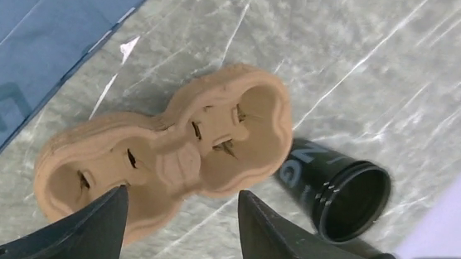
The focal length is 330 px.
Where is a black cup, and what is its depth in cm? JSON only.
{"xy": [325, 195], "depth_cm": 30.0}
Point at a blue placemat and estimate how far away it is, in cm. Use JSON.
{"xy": [31, 16], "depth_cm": 23.5}
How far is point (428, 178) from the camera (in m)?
0.540
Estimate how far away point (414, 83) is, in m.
0.426
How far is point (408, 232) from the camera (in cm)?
59.3
